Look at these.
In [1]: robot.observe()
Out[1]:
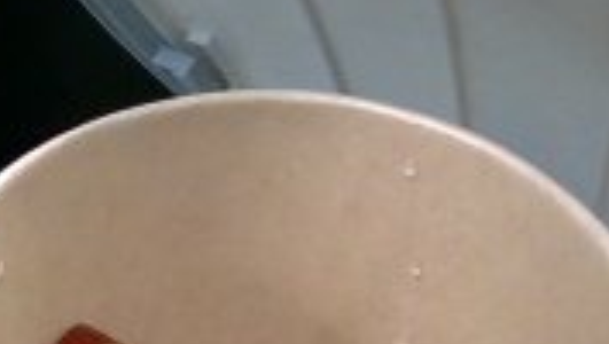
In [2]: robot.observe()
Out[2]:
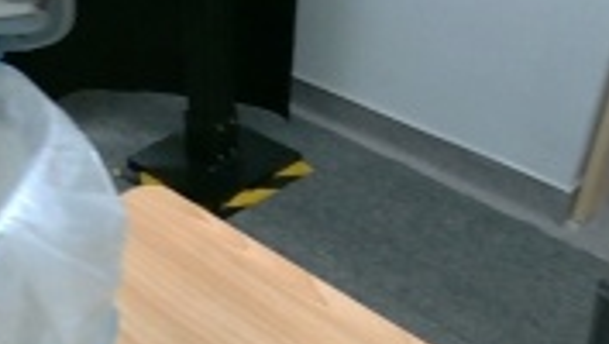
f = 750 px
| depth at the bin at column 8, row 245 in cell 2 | 0.204 m. |
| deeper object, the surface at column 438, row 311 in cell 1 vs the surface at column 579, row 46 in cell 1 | The surface at column 579, row 46 in cell 1. |
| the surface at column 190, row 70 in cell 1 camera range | 0.208 m. |
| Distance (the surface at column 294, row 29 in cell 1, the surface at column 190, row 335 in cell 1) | 0.083 m. |
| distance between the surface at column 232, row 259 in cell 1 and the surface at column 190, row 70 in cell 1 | 0.095 m. |
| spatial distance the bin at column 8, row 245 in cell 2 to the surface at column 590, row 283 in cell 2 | 1.414 m. |
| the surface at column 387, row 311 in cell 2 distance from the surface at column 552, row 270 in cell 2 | 0.340 m. |
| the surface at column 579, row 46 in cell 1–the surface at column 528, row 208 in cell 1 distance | 0.059 m. |
